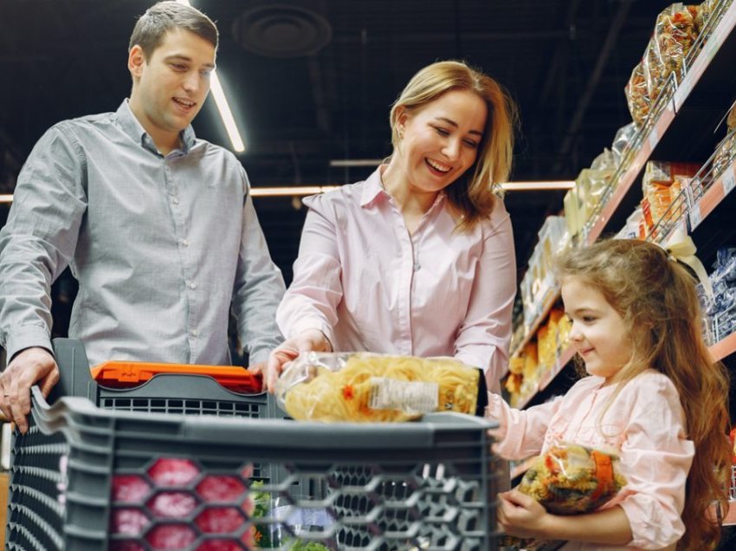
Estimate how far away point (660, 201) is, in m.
3.045
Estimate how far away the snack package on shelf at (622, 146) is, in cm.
380.9
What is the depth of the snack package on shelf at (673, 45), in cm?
298.0
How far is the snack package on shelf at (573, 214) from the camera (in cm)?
436.7
